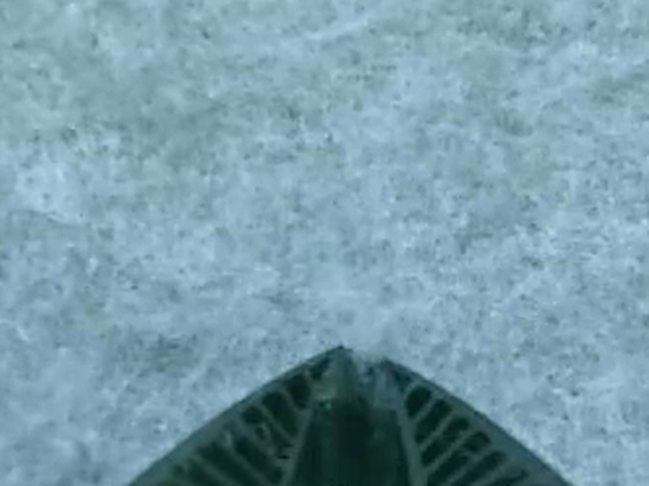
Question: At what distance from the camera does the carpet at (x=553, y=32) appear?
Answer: 15.0 centimetres

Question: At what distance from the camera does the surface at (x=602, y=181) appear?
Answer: 14.5 centimetres

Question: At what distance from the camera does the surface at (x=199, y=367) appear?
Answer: 14.3 centimetres

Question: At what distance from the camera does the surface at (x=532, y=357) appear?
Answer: 14.1 centimetres

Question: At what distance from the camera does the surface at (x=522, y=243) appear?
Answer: 14.5 centimetres

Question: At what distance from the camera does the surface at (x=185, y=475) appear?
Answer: 10.0 centimetres

